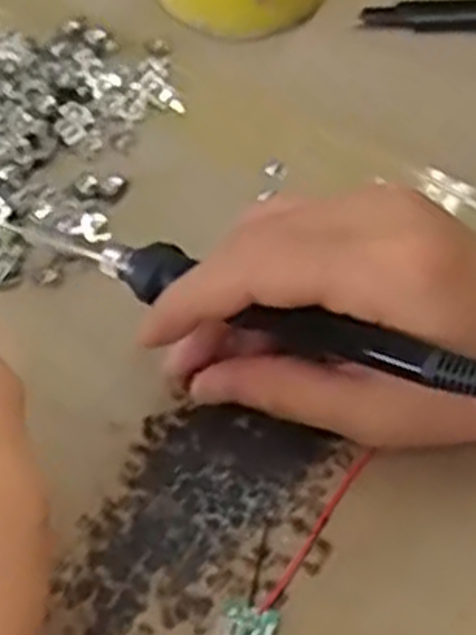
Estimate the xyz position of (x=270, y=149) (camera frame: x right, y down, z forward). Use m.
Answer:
(0.014, -0.072, 0.427)

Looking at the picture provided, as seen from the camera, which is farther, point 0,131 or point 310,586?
point 0,131

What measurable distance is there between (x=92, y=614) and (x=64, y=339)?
108 millimetres

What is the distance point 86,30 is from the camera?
0.461 meters

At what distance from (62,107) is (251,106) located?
8.4 cm

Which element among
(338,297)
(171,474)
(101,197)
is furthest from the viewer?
(101,197)

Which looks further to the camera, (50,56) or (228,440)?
(50,56)

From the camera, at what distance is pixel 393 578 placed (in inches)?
13.01

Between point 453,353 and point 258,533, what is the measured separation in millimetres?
95

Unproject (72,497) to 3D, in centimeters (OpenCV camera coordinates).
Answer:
(-5.9, 6.4, 34.1)

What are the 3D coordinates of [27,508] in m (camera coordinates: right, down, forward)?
(-0.054, 0.049, 0.245)

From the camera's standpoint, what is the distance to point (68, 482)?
1.130 feet

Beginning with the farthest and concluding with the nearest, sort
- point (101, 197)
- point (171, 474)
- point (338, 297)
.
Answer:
point (101, 197) → point (171, 474) → point (338, 297)

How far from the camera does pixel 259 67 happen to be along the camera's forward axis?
45.0 centimetres

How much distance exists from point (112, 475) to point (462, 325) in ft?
0.440

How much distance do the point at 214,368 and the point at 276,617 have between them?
3.47 inches

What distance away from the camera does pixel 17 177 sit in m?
0.409

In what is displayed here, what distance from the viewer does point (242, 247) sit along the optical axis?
0.325 metres

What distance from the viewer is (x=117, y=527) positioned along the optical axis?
33.6 centimetres

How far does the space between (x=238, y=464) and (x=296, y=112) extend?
0.556 ft

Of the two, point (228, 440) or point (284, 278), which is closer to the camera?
point (284, 278)

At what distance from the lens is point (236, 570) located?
1.080 ft

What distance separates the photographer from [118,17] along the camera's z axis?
47.0 centimetres
